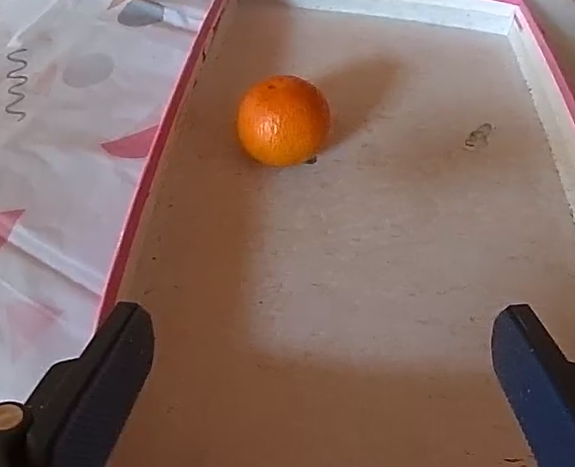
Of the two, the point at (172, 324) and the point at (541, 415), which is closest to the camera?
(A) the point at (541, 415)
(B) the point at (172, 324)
(A) the point at (541, 415)

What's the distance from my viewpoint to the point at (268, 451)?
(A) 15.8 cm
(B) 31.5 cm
(A) 15.8 cm

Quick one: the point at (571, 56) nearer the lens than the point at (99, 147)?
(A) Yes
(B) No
(B) No

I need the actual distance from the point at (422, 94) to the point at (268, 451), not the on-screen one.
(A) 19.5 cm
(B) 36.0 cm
(A) 19.5 cm

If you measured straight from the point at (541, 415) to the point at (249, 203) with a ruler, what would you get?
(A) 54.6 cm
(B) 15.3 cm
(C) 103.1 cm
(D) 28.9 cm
(B) 15.3 cm

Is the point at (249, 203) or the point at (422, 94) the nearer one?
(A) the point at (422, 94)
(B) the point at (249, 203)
(B) the point at (249, 203)

